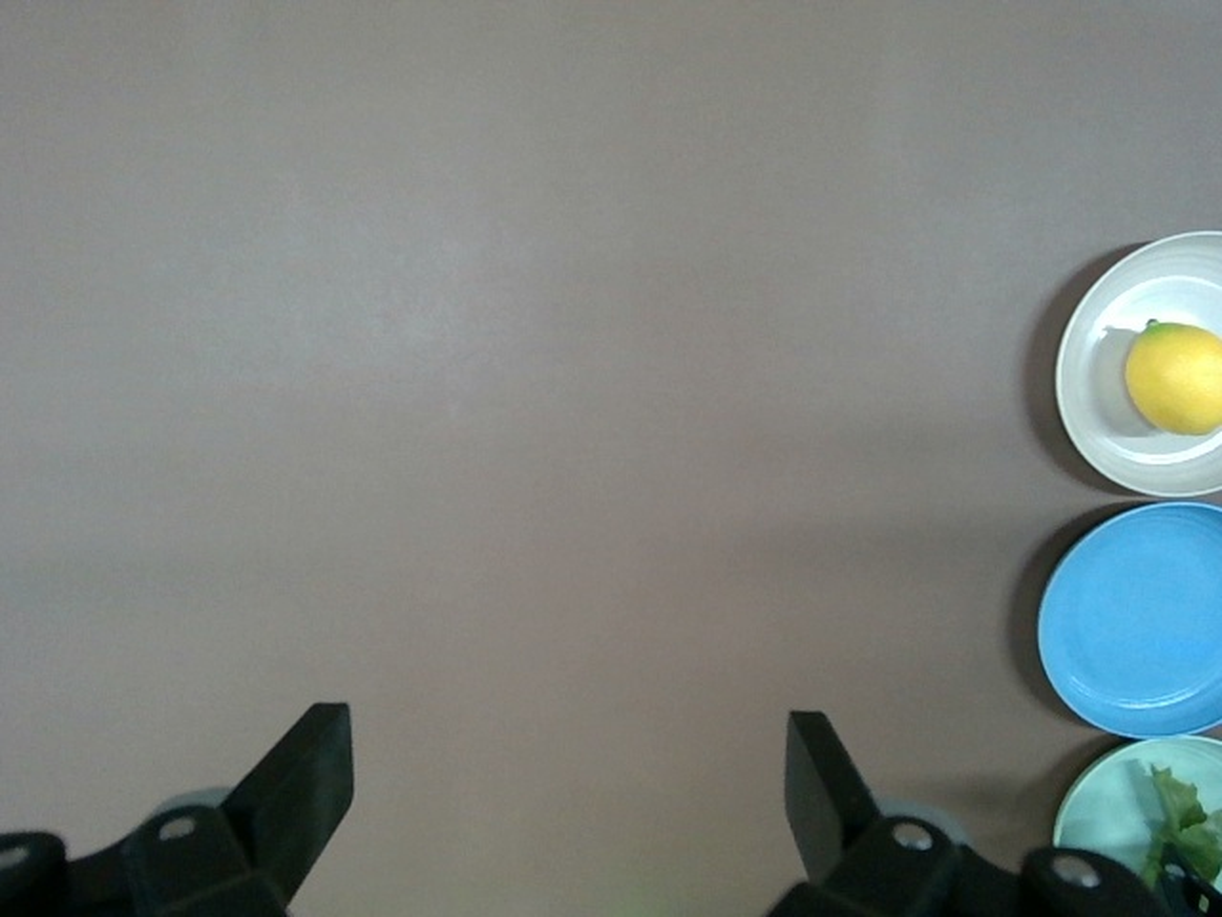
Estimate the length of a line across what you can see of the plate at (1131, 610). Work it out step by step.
Physical size: about 19.1 cm
Edge pixels: (1129, 511), (1129, 736)
Apparent size = 736 - 511 = 225 px
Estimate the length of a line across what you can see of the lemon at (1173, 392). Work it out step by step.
Physical size: about 8.3 cm
Edge pixels: (1173, 323), (1173, 432)
Apparent size = 432 - 323 = 109 px
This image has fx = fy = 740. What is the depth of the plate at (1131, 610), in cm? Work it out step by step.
Distance from the camera = focal length * physical size / apparent size = 740 * 19.1 / 225 = 62.8 cm
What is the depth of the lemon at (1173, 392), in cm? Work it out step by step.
Distance from the camera = focal length * physical size / apparent size = 740 * 8.3 / 109 = 56.3 cm
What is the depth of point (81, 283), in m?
0.586
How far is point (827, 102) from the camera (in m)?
0.555
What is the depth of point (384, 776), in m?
0.645
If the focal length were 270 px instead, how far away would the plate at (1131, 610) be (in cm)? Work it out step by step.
Distance from the camera = focal length * physical size / apparent size = 270 * 19.1 / 225 = 22.9 cm
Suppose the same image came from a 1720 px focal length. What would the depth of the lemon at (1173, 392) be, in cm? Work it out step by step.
Distance from the camera = focal length * physical size / apparent size = 1720 * 8.3 / 109 = 131.0 cm
